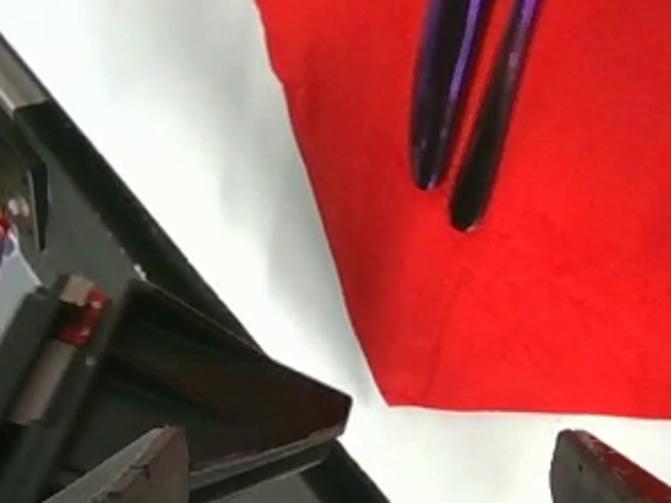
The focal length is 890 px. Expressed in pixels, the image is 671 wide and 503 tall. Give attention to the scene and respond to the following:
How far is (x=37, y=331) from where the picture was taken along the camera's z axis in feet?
0.810

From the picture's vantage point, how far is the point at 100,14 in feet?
1.303

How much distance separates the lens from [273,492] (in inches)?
15.96

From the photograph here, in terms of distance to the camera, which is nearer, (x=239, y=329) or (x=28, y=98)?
(x=239, y=329)

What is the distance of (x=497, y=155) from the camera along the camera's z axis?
0.740ft

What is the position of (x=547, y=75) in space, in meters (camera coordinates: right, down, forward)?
(0.049, -0.040, 0.206)

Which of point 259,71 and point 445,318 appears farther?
point 259,71

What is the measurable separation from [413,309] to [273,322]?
99 mm

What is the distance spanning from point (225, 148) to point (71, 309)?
0.360 ft

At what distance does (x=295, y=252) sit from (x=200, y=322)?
6.5cm

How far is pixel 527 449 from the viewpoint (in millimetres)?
254

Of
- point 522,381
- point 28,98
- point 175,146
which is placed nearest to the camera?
point 522,381

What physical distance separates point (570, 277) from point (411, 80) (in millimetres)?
69

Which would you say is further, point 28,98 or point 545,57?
point 28,98

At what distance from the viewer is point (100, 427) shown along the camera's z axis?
0.811ft

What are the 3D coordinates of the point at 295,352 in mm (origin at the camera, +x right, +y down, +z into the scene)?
(-15, 40, 352)

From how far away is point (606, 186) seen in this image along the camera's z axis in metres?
0.202

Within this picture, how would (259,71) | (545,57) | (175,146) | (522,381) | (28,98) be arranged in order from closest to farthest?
1. (545,57)
2. (522,381)
3. (259,71)
4. (175,146)
5. (28,98)

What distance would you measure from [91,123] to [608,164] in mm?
308

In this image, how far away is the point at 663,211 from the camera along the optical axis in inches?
7.54

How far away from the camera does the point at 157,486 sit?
127 mm

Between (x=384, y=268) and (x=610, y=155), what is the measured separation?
0.322 feet

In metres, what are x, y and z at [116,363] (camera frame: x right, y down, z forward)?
(-0.062, 0.032, 0.255)
